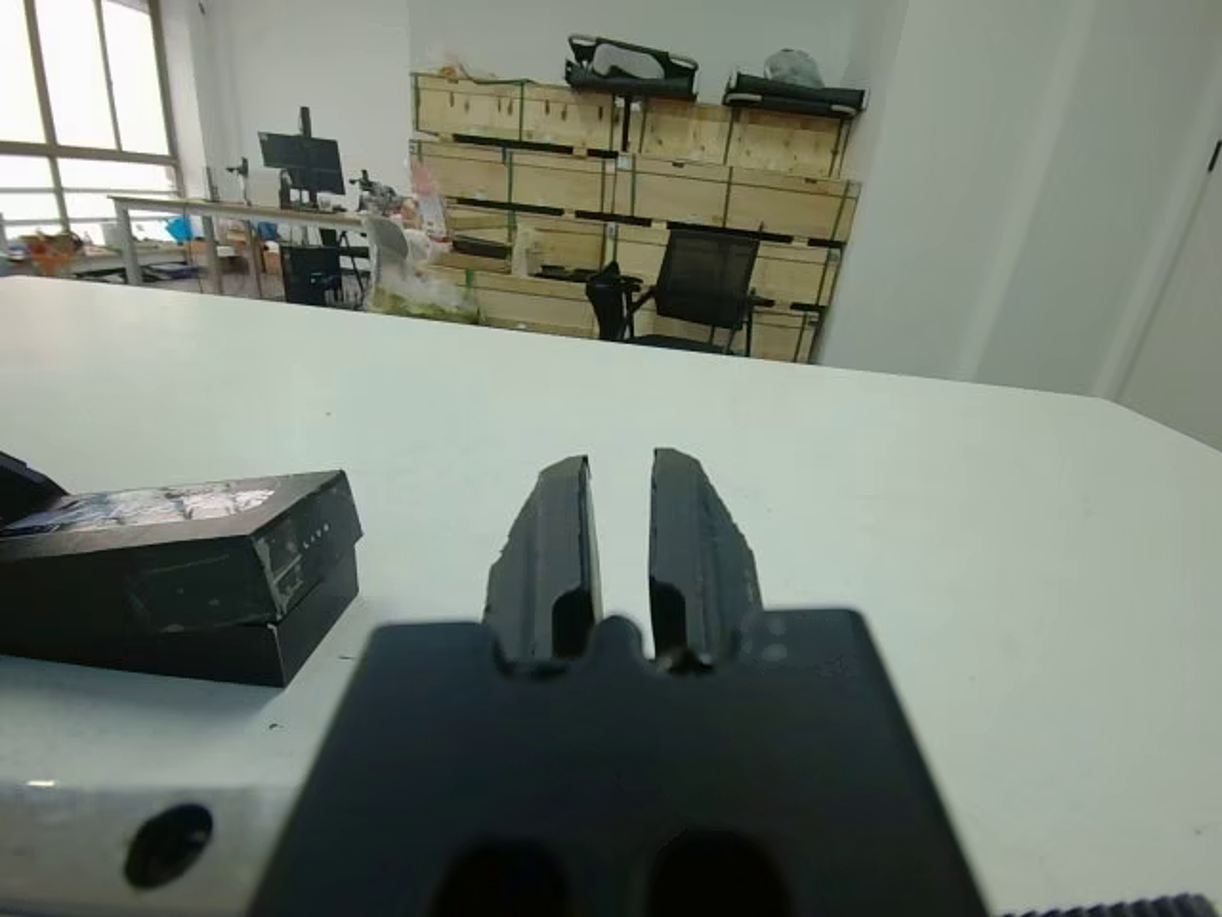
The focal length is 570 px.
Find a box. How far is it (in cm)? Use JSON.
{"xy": [222, 581], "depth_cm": 14.7}
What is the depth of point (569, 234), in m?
2.679
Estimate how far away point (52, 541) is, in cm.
15.1
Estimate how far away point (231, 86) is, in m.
3.323
